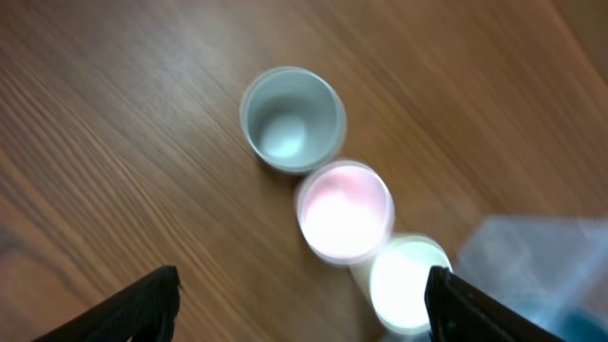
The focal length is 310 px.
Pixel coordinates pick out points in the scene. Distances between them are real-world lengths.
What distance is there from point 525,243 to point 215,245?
313mm

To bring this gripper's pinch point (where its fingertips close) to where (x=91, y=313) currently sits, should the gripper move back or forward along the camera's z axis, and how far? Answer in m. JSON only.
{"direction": "back", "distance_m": 0.031}

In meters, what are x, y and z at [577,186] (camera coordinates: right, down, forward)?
(0.348, 0.019, 0.391)

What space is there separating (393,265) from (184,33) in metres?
0.29

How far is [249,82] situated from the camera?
31.1cm

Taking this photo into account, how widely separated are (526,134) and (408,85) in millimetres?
169

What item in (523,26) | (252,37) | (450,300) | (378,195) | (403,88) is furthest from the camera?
(523,26)

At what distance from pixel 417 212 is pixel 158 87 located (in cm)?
30.0

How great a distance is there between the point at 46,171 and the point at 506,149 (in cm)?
48.9

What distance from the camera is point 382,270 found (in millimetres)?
254

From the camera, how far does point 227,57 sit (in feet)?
1.01

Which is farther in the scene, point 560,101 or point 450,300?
point 560,101

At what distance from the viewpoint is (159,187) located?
294mm

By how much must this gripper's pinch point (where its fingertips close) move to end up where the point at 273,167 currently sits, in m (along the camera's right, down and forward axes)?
(-0.032, -0.038, 0.220)

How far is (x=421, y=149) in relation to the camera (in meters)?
0.35

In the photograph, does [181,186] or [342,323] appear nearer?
[181,186]

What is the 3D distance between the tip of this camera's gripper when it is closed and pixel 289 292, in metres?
0.24

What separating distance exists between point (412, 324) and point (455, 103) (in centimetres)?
24.7

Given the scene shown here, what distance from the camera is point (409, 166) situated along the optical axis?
1.133 feet

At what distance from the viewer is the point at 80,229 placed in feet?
0.92

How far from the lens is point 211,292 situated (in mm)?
302

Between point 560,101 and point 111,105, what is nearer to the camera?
point 111,105

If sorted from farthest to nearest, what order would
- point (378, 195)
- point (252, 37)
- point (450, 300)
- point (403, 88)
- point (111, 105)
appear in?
point (403, 88) → point (252, 37) → point (111, 105) → point (378, 195) → point (450, 300)

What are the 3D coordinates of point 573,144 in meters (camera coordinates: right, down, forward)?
(0.344, -0.035, 0.391)

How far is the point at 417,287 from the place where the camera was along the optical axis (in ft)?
0.87

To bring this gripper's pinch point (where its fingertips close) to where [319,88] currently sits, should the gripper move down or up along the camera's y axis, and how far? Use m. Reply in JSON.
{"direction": "up", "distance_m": 0.114}

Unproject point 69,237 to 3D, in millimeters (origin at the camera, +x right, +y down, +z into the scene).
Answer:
(-215, 60, 279)
